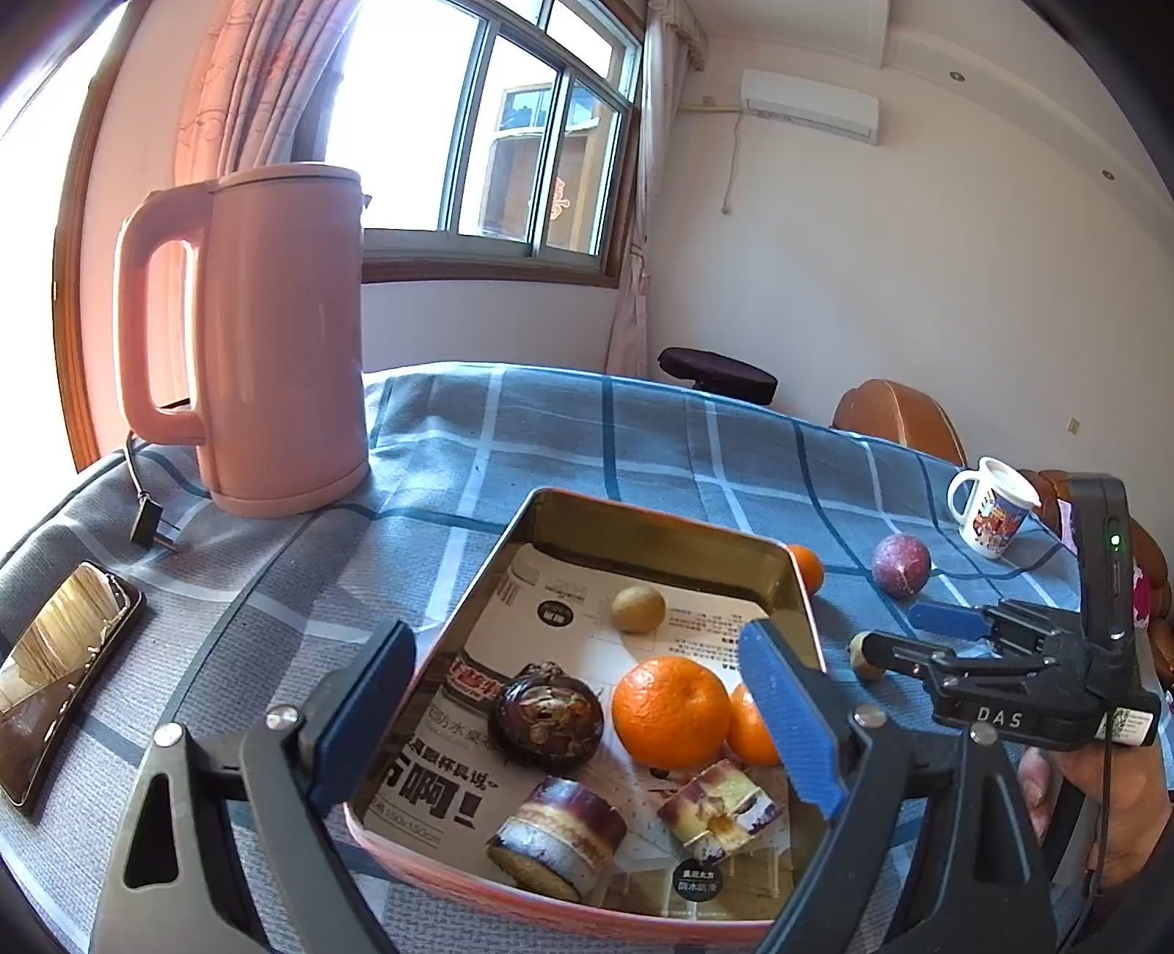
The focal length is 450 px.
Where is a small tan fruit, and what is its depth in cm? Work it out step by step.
Position in the image: (639, 607)
Edge pixels: (634, 585), (642, 635)
Size in pixels = √((642 − 634)² + (635 − 585)²) = 51 px
Real size ≈ 2.6 cm
Depth = focal length × real size ÷ size in pixels = 450 × 2.6 ÷ 51 = 22.9 cm
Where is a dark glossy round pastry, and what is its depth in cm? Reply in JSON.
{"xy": [547, 715], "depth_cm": 14.4}
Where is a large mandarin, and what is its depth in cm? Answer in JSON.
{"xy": [672, 712], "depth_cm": 14.5}
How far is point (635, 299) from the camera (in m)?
2.268
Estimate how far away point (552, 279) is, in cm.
173.9
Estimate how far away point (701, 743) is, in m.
0.142
